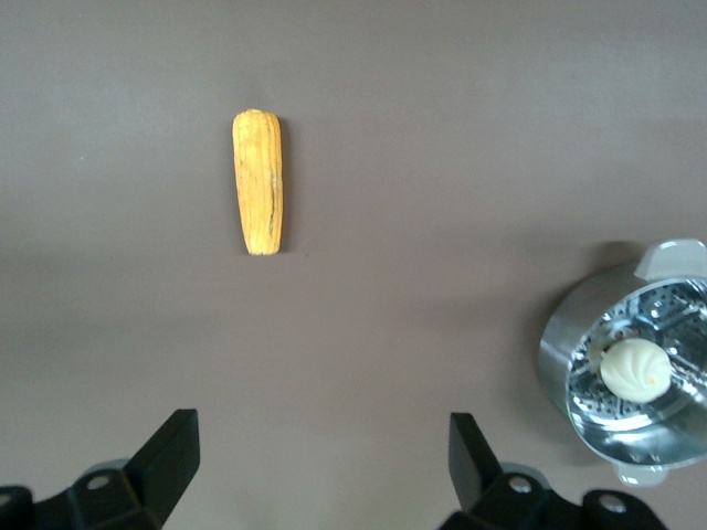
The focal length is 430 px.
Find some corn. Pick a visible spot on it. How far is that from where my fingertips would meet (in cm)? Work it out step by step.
Where the fingertips would meet: pixel (328, 422), depth: about 16.4 cm
Corn: pixel (256, 182), depth: about 45.2 cm
Forward = object depth - fingertip depth = 45.2 - 16.4 = 28.8 cm
Right of the fingertips: about -9.4 cm
Down from the fingertips: about -14.9 cm
Total distance = sqrt(forward^2 + right^2 + down^2) = sqrt(28.8^2 + (-9.4)^2 + (-14.9)^2) = 33.8 cm
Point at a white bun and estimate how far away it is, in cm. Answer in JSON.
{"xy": [632, 368], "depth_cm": 51.5}
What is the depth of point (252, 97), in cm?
47.0
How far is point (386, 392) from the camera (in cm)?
56.7
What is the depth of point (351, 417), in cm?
57.6
